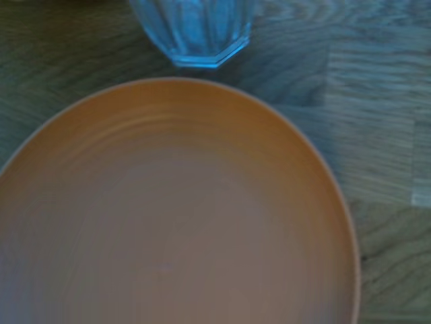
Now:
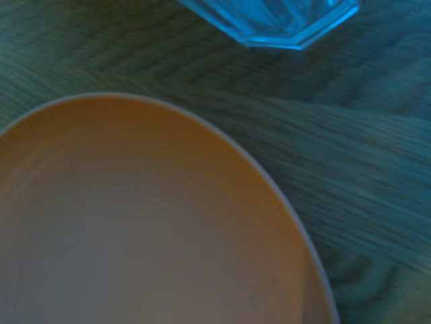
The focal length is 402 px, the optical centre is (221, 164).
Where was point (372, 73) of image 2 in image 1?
[258, 80]
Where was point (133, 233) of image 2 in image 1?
[105, 201]
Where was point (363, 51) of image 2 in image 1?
[252, 68]
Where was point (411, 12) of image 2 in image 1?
[275, 45]
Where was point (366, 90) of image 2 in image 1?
[256, 90]
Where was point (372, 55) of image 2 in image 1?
[257, 70]
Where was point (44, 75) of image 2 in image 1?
[5, 95]
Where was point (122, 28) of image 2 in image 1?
[79, 57]
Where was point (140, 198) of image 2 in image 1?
[109, 175]
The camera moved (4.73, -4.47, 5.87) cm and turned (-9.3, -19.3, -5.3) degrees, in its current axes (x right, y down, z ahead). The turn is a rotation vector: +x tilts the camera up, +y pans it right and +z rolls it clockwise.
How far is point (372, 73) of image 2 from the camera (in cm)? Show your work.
In image 1: (258, 80)
Lens distortion: small
Without the rotation = (258, 80) rotated by (9.3, 19.3, 5.3) degrees = (423, 7)
Disparity in y = 7 - 73 = -66 px
Pixels from centre = 7 - 164 = -157 px
Depth = (focal length · move down - pixels from centre · move ahead) / disparity = (402 · (-4.47) - (-157) · 5.87) / (-66) = (-1796.94 - (-921.59)) / (-66) = -875.35 / (-66) = 13.3 cm
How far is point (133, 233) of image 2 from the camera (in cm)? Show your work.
In image 1: (105, 201)
Lens distortion: small
Without the rotation = (105, 201) rotated by (9.3, 19.3, 5.3) degrees = (244, 131)
Disparity in x = 244 - 133 = 111 px
Pixels from centre = 244 - 221 = 23 px
Depth = (focal length · move right - pixels from centre · move ahead) / disparity = (402 · 4.73 - 23 · 5.87) / 111 = (1901.46 - 135.01) / 111 = 1766.45 / 111 = 15.9 cm
